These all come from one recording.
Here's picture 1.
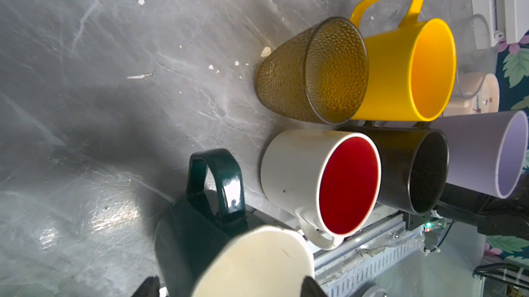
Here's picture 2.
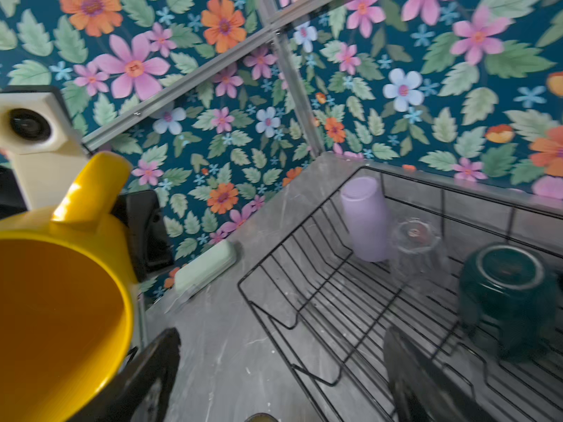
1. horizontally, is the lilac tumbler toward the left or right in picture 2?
Right
